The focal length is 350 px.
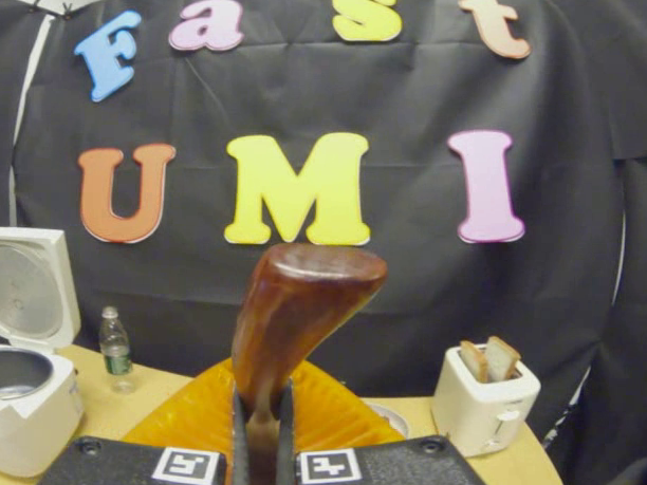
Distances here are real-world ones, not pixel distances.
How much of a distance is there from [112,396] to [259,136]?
0.77m

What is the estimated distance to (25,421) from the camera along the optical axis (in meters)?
0.23

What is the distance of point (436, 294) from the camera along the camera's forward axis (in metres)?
0.76

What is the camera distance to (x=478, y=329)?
0.75 metres

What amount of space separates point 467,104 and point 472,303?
0.55 metres

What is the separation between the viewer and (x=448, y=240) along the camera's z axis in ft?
2.46

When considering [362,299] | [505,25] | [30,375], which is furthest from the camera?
[505,25]

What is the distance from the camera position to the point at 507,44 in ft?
2.33

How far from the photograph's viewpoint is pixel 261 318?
0.08m

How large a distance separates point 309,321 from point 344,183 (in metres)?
0.72

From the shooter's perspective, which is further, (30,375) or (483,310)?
(483,310)

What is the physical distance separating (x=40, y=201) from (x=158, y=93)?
0.53 meters

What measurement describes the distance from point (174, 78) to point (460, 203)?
848 millimetres

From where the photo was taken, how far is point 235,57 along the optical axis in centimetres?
78.5

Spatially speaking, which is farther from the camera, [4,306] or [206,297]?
[206,297]

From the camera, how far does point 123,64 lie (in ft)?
2.52

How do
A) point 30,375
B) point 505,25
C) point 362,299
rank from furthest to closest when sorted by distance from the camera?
point 505,25 → point 30,375 → point 362,299

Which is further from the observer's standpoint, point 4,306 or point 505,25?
point 505,25

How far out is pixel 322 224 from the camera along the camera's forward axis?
786 mm

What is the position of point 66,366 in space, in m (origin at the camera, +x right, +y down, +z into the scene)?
(-0.395, 0.238, 0.390)

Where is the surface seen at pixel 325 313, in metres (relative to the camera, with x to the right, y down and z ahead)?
(0.001, 0.020, 0.081)

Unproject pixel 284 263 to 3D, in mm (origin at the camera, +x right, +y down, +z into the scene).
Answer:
(-9, 6, 78)

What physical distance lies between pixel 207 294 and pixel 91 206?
435mm
